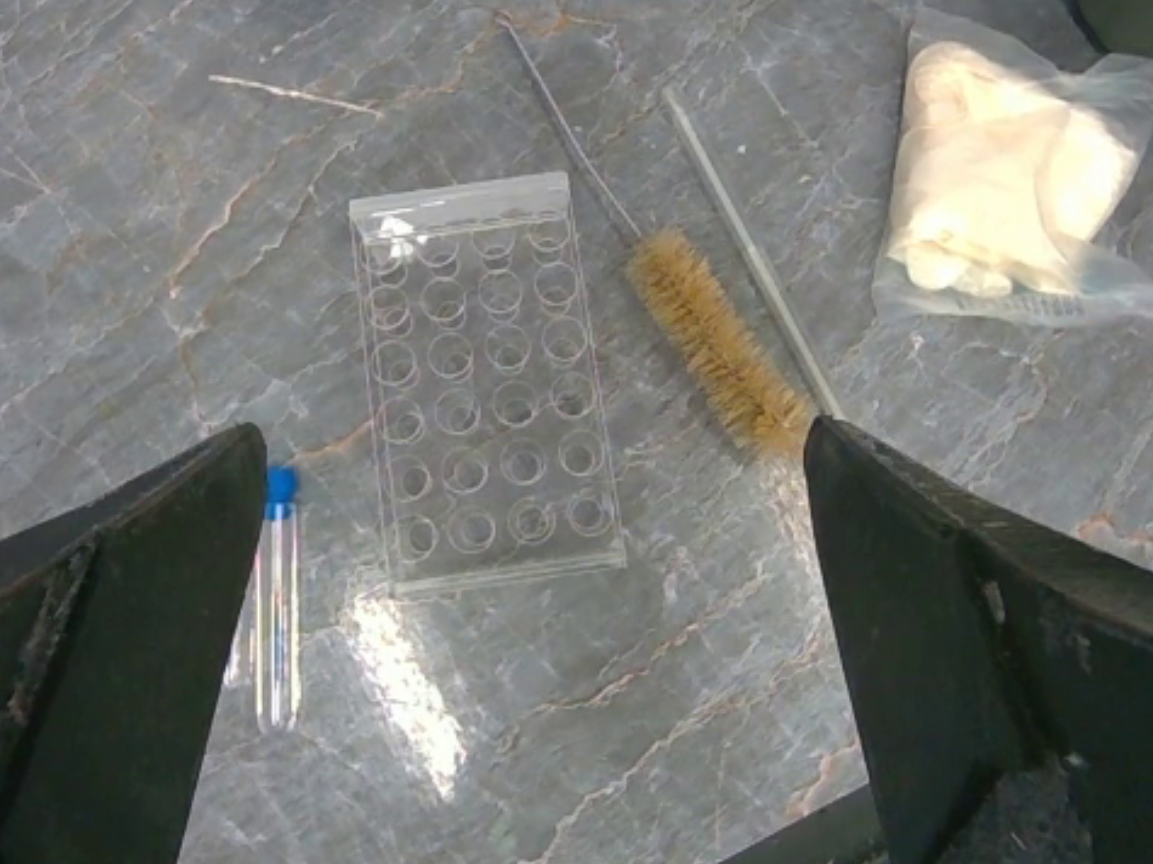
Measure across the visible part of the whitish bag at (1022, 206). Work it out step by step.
Actual size ~ 10.1 cm
Edge pixels: (1019, 321), (1028, 49)
Size in pixels = sqrt((1028 - 1019)**2 + (321 - 49)**2) = 272 px
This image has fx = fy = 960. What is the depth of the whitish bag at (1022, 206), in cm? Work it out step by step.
Depth = focal length * actual size / size in pixels = 960 * 10.1 / 272 = 35.6 cm
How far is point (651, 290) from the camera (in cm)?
33.8
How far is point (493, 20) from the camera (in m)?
0.37
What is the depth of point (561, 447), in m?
0.34
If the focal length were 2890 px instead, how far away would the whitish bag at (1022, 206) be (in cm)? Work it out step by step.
Depth = focal length * actual size / size in pixels = 2890 * 10.1 / 272 = 107.3 cm
